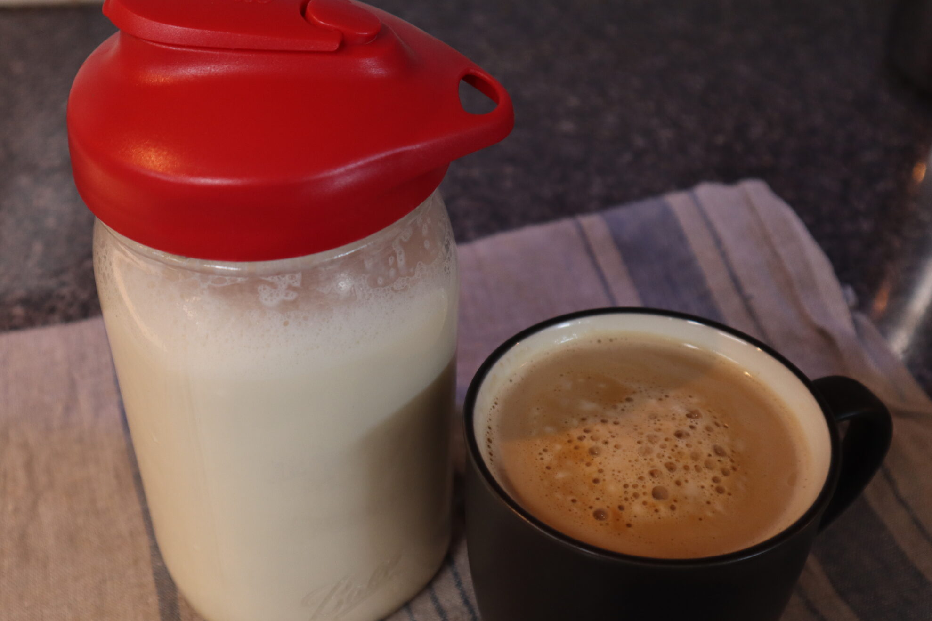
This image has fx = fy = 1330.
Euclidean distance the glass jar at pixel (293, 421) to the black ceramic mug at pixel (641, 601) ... 10 cm.
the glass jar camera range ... 36 cm.
